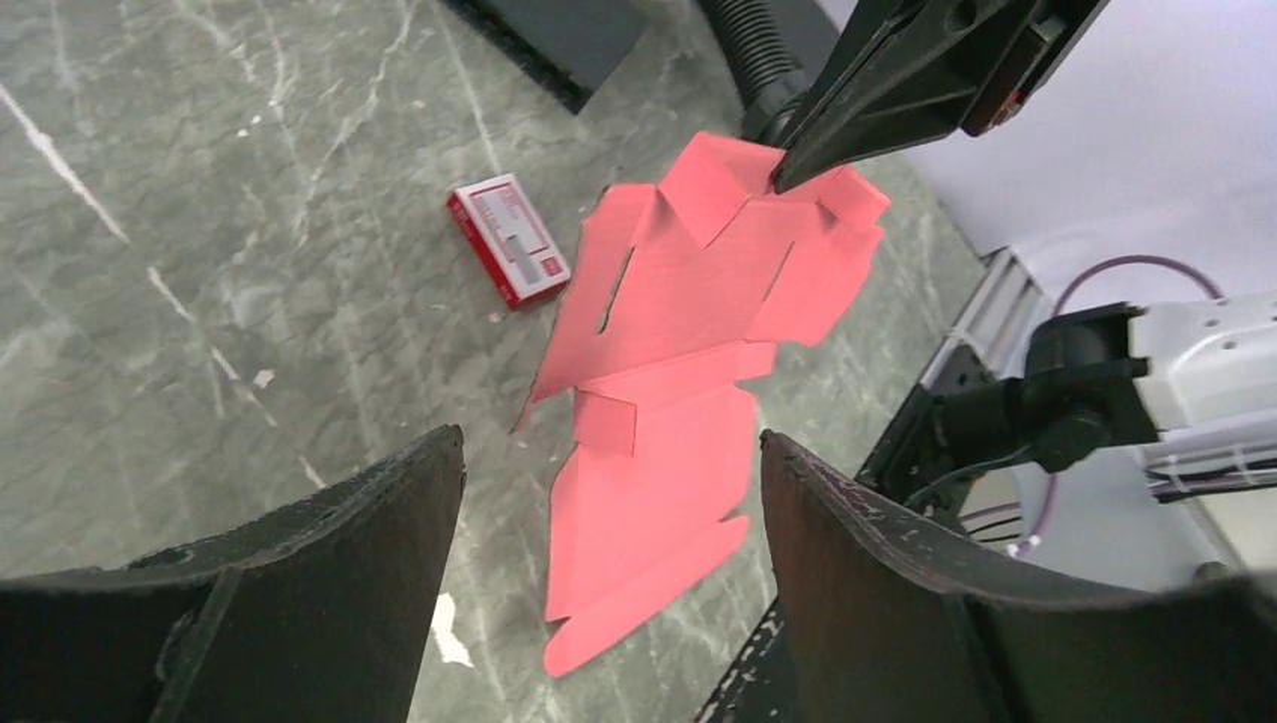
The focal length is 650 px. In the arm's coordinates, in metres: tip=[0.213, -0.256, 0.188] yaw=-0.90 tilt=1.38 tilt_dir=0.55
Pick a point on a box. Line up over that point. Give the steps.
Box: at (490, 207)
Going straight down, the gripper lands at: (417, 555)
Offset right in the image ≈ 0.004 m
Offset up in the image ≈ 0.177 m
Image right, in the arm's axes = (cos(yaw), sin(yaw)) = (cos(-0.90), sin(-0.90)) = (0.622, -0.783)
Image up, in the arm's axes = (-sin(yaw), cos(yaw)) = (0.783, 0.622)
Move = offset right · image right + offset up · image up = 0.004 · (0.622, -0.783) + 0.177 · (0.783, 0.622) = (0.141, 0.107) m
Target = tip + move = (0.213, -0.256) + (0.141, 0.107) = (0.354, -0.149) m
Length of the move = √(0.141² + 0.107²) = 0.177 m
Lined up already (within 0.02 m)? 0.177 ≥ 0.02, so no
